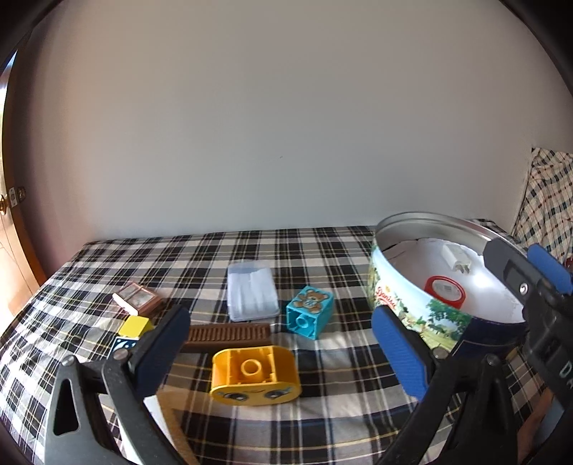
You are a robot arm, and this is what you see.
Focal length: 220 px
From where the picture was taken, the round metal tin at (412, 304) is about 15.2 cm away.
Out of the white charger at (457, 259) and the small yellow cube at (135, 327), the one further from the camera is the white charger.
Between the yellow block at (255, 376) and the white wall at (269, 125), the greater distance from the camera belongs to the white wall.
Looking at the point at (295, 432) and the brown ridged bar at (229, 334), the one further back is the brown ridged bar at (229, 334).
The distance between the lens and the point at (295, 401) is 13.4 cm.
